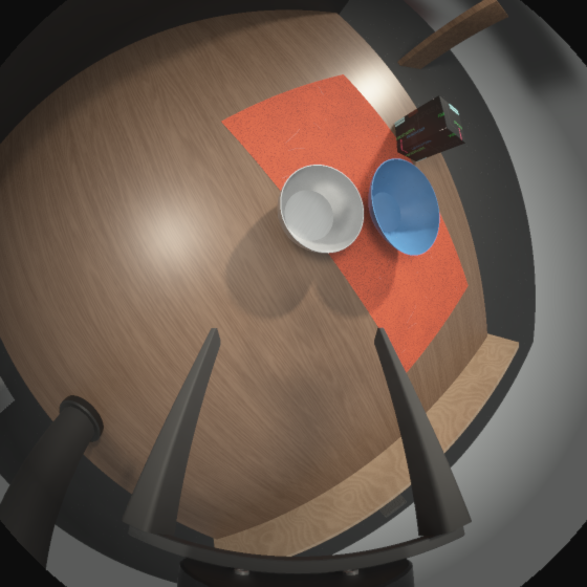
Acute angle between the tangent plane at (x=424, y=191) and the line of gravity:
29 degrees
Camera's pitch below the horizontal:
71 degrees
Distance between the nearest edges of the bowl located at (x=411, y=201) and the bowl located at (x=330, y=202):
1.3 centimeters
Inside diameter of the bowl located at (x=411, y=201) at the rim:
15.2 centimeters
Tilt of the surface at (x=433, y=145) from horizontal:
90 degrees
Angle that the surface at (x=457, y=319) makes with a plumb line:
90 degrees
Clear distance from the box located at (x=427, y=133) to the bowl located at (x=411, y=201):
6.6 centimeters
